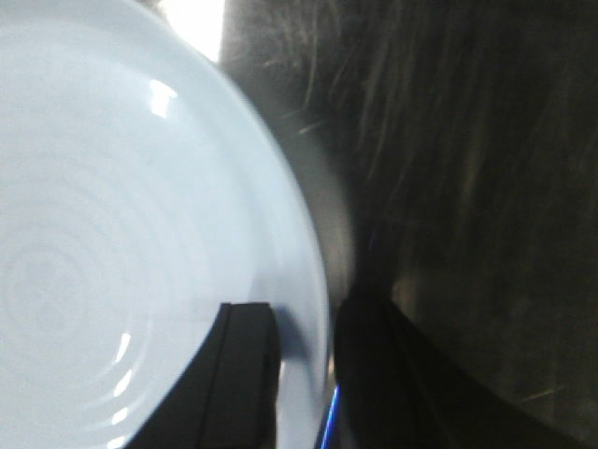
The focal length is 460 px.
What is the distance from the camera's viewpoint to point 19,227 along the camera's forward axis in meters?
0.17

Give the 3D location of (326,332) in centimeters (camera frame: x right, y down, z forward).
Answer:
(0.7, 3.1, 11.6)

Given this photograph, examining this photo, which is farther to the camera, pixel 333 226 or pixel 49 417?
pixel 49 417

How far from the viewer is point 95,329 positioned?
0.17m

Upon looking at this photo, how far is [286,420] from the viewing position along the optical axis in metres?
0.12

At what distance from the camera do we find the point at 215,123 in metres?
0.12

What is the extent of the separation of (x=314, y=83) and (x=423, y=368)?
8.5cm

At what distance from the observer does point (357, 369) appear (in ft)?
0.28

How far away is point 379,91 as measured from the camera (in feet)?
0.43

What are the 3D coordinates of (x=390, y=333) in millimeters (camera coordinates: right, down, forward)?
(18, 25, 94)

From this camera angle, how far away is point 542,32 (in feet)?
0.39

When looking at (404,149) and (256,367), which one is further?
(404,149)

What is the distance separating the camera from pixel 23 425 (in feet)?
0.57

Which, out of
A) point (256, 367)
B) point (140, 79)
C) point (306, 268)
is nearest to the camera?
point (256, 367)

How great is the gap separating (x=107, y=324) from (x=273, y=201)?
87 mm

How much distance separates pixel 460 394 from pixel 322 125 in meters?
0.08

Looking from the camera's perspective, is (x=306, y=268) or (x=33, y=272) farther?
(x=33, y=272)

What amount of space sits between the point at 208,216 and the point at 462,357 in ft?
0.29

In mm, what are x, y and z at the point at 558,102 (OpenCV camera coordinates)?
(66, -27, 120)

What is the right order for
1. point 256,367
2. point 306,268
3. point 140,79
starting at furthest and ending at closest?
1. point 140,79
2. point 306,268
3. point 256,367

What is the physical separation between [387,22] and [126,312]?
126mm

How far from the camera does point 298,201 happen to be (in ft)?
0.39

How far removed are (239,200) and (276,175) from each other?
0.116ft
